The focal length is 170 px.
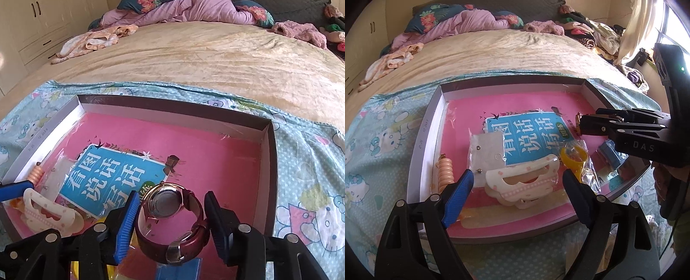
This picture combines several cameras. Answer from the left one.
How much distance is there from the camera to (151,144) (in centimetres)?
20.3

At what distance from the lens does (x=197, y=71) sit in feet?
1.14

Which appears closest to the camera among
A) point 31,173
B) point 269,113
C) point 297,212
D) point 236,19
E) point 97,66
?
point 297,212

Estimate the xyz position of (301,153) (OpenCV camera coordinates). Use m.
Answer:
(0.165, 0.014, 0.171)

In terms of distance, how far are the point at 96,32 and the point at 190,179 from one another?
104.2cm

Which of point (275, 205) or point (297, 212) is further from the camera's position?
point (297, 212)

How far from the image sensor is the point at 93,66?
47.4 centimetres

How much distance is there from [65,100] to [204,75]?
317 mm

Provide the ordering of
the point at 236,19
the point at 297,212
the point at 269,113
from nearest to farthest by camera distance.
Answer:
the point at 297,212
the point at 269,113
the point at 236,19

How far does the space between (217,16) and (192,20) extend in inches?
7.31

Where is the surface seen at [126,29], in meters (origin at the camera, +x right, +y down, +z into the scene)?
(-0.266, -0.671, 0.832)

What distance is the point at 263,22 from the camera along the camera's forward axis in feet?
2.85

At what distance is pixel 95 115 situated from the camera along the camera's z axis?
0.26 metres

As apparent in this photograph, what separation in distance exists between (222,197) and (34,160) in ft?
0.87

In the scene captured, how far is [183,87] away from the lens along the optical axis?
0.934ft

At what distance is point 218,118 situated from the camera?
19.4cm

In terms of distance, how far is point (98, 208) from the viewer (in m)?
0.15

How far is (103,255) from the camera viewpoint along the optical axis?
0.176 feet

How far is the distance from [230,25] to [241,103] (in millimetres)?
965

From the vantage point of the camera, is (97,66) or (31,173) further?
(97,66)

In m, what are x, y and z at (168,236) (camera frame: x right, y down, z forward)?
(-0.003, 0.081, 0.127)

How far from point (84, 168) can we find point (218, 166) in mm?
158

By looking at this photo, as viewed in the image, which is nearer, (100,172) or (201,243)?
(201,243)
